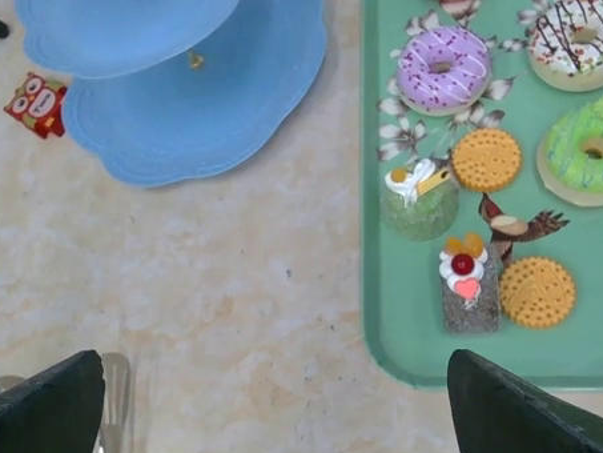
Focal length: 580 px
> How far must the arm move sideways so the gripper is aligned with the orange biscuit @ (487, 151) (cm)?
Right: 14.5 centimetres.
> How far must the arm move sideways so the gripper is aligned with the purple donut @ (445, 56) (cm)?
Right: 11.9 centimetres.
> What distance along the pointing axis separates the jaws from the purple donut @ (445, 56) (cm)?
31.9 centimetres.
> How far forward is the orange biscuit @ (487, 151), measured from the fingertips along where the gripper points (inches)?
10.0 inches.
